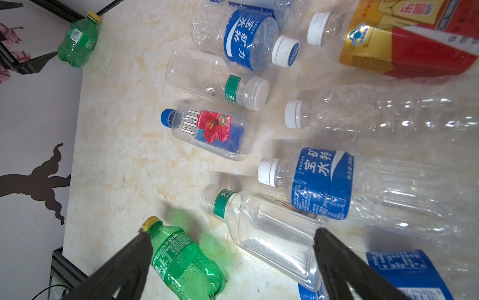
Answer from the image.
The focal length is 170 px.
Quick sanity check: is the green Sprite bottle at 181,262 closer than 80 millimeters to the end effector tips? Reply YES or NO. Answer: NO.
Determine the vertical component, in the gripper camera image, of the red-gold labelled bottle at 409,39's offset from the gripper's pointing line. Report lengths in mm. Digits only. Positive means up. Answer: 96
Relative to the gripper, how far over to the left or right is the red-gold labelled bottle at 409,39, in mm? Digits only. Count left as positive. Answer: -148
What's the depth of the red-gold labelled bottle at 409,39 in this frame, in mm? Digits only. Answer: 137
